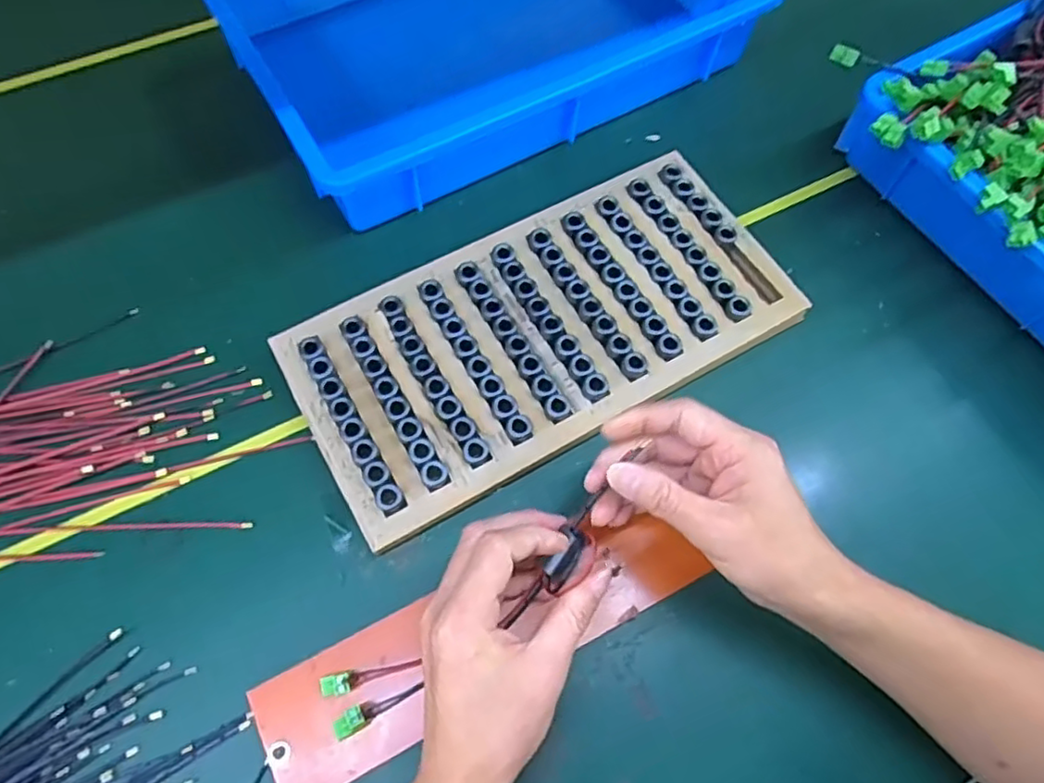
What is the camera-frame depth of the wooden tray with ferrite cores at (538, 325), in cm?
47.9
